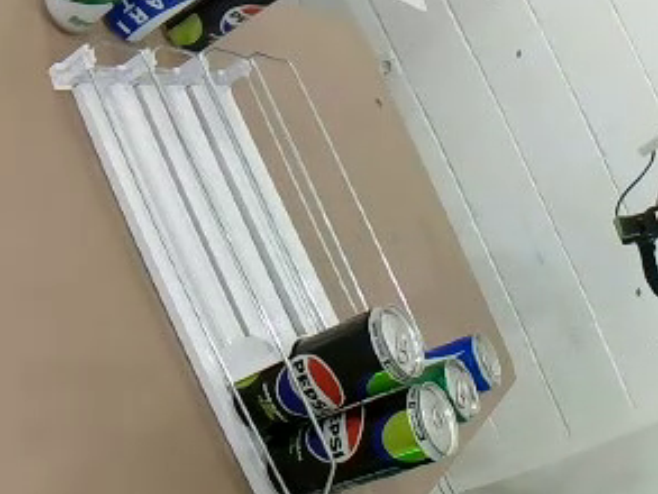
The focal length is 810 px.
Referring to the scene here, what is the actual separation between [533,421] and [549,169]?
2.241 feet

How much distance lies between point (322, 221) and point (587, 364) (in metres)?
1.43

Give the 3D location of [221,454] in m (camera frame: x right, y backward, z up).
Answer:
(-0.079, -0.572, -0.148)

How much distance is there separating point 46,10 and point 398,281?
20.28 inches

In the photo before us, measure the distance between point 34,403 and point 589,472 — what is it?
192.1cm

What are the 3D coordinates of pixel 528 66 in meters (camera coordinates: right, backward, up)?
(0.512, -2.040, 0.474)

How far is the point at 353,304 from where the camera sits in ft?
2.73

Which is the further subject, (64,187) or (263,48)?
(263,48)

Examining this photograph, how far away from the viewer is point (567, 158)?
2.02m

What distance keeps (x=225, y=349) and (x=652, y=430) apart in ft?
5.61

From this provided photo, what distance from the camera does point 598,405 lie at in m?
2.05

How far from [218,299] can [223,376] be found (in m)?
0.07

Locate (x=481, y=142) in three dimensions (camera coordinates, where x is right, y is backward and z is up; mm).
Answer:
(400, -2117, 278)

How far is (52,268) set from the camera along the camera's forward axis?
510 mm

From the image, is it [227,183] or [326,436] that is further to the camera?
[227,183]

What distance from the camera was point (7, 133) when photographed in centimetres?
52.0

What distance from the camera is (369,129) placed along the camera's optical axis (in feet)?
3.49

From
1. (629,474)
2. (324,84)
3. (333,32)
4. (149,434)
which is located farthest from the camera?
(629,474)

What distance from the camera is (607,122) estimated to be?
1.97 metres

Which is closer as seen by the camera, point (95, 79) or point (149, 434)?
point (149, 434)

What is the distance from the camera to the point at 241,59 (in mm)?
778

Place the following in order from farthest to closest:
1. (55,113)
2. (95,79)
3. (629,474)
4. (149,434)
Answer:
(629,474) > (95,79) > (55,113) > (149,434)

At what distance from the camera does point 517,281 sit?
2116 mm
